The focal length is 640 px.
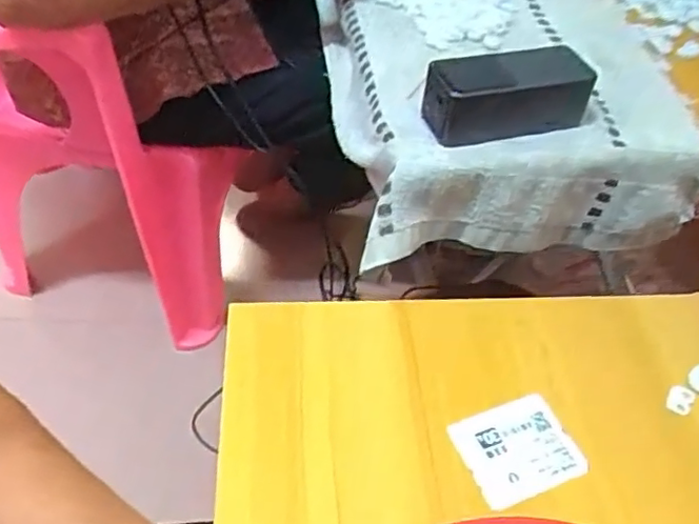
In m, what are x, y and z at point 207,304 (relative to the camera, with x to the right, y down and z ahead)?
(-0.214, 0.064, 0.969)

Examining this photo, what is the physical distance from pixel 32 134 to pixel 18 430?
26.35 inches

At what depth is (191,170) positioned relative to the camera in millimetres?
810

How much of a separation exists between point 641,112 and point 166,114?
1.621 feet

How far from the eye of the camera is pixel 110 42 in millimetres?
639

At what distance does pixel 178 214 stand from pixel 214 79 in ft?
0.74

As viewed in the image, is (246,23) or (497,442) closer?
(497,442)

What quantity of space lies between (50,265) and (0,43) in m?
0.76

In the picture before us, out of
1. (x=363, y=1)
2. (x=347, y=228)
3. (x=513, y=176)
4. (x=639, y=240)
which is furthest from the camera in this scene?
(x=347, y=228)

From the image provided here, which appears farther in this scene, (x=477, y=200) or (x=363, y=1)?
(x=363, y=1)

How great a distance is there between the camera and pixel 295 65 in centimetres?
71.0

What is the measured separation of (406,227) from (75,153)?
499mm

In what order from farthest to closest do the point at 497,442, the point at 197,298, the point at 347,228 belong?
1. the point at 347,228
2. the point at 197,298
3. the point at 497,442

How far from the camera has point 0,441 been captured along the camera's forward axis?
23.0 centimetres

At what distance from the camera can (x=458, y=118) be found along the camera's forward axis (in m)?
0.49

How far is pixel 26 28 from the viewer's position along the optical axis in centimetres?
58.9

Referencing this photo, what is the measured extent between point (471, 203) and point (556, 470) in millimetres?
235

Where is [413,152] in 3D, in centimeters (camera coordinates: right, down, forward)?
(4.9, -8.5, 49.4)

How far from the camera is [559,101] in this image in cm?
49.5

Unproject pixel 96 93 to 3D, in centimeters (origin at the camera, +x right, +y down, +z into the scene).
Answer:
(-26.4, -17.6, 66.9)

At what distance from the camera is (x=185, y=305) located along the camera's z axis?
0.97m

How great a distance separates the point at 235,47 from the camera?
700 millimetres

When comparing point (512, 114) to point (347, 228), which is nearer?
point (512, 114)
